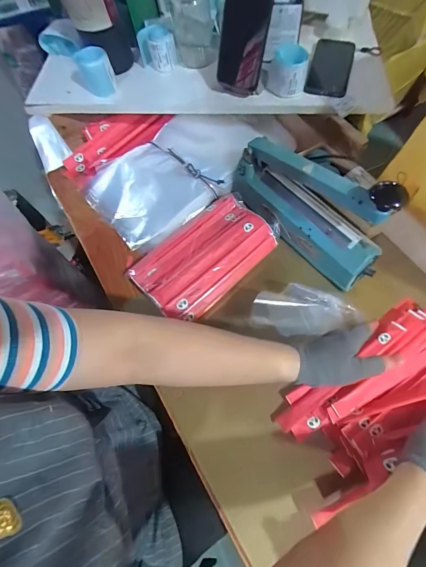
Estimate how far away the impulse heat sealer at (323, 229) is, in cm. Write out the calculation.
Endpoints: (232, 182), (381, 252)
True span ≈ 26.6 cm
Span in pixels = √((381 - 232)² + (252 - 182)²) = 165 px
Focal length ≈ 280 px
Depth = focal length · true span / span in pixels = 280 · 26.6 / 165 = 45.1 cm
